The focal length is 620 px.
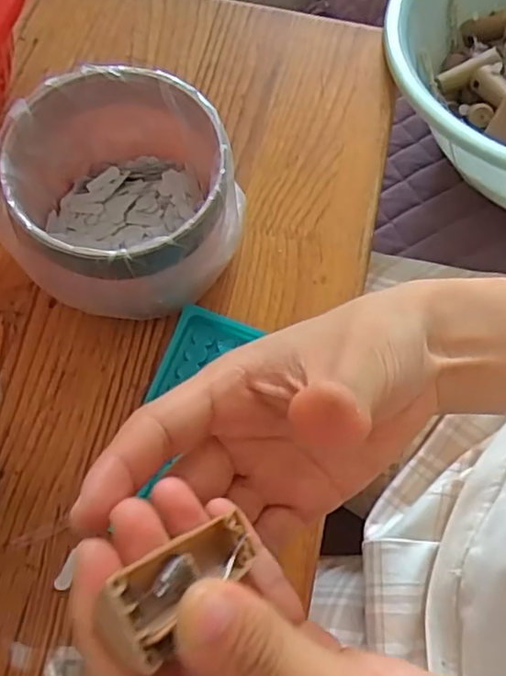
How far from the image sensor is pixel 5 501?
328mm

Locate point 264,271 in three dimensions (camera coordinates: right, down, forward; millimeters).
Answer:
(7, -41, 383)

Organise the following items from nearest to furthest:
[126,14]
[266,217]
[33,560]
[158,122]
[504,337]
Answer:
[504,337] → [33,560] → [158,122] → [266,217] → [126,14]

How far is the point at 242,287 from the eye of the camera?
37.9 centimetres

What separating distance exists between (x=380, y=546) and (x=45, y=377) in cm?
21.1

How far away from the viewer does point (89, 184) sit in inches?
15.08

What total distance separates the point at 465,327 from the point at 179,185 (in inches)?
7.93

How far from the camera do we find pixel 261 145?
416mm

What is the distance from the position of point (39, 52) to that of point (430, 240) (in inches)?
12.87

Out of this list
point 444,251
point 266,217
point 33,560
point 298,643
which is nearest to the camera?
point 298,643

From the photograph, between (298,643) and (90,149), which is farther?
(90,149)

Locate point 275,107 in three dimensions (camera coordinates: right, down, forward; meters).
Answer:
(0.015, -0.160, 0.429)

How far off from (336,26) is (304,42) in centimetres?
2.9

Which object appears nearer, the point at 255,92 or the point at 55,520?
the point at 55,520

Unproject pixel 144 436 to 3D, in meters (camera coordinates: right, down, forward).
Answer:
(-0.031, 0.029, 0.179)

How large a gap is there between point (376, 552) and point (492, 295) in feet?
0.56

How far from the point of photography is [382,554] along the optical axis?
0.34 m

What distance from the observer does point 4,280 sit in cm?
37.0

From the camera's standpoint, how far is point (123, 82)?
332 mm

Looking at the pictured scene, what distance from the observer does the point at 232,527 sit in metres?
0.17

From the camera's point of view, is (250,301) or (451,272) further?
(451,272)

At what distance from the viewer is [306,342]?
0.661ft

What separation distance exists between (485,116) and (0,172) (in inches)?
13.33
